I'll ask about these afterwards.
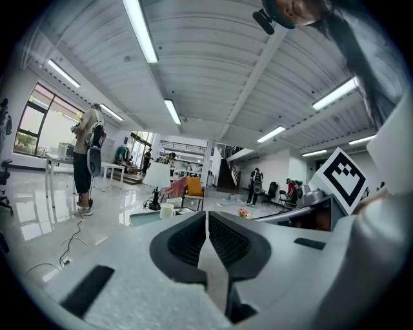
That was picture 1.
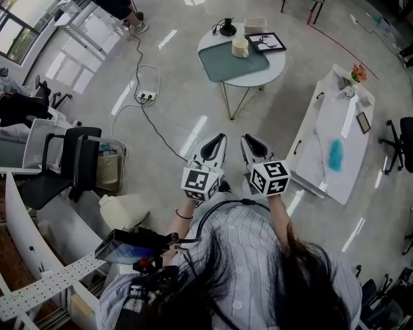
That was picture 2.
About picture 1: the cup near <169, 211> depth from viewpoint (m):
0.53
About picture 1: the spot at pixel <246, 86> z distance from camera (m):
1.55
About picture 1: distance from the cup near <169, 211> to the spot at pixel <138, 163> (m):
5.93
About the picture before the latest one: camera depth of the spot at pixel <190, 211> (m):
0.76
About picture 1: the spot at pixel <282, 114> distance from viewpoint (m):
2.11
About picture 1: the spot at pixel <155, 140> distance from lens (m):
4.59
